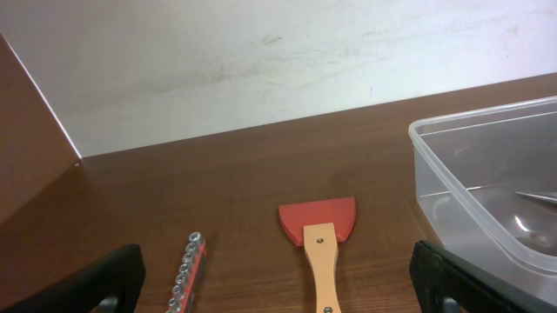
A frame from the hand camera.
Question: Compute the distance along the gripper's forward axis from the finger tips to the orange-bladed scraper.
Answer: Approximately 7.6 inches

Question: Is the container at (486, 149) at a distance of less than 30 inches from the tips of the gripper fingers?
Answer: Yes

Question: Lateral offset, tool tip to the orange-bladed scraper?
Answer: 1.8 inches right

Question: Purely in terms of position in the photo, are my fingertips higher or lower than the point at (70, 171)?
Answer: Lower

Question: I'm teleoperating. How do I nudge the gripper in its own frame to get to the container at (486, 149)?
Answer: 8.9 inches right; 2.1 inches down; 8.2 inches forward

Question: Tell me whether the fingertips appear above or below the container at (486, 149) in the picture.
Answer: Below

